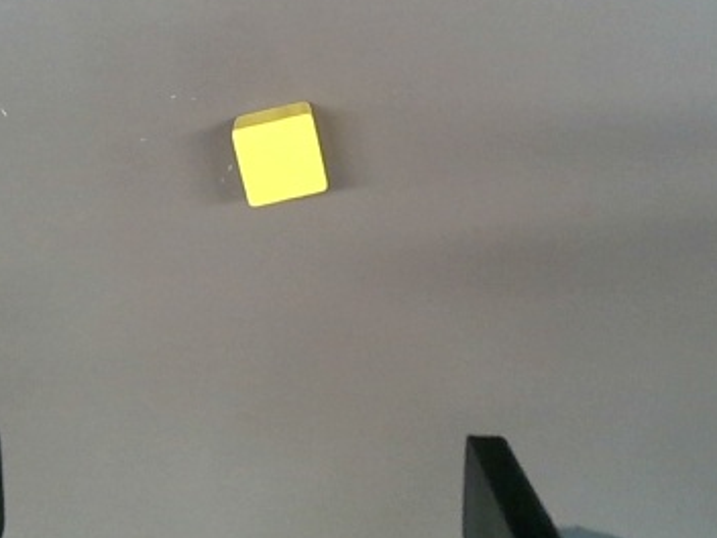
gripper line-up move for the yellow block at (x=276, y=143): right by 0.4cm / up by 3.8cm
forward fingertip travel left to the yellow block at (x=276, y=143): 31.4cm
